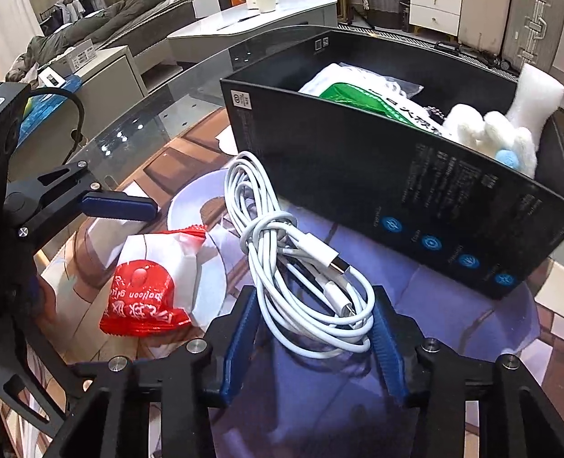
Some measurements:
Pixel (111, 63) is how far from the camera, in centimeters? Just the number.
46.7

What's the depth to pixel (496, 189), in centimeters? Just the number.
7.3

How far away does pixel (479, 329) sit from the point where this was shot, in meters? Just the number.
0.102

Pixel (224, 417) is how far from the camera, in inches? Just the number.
4.1

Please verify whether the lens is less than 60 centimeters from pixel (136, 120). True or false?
true

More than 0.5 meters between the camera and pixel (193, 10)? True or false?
true

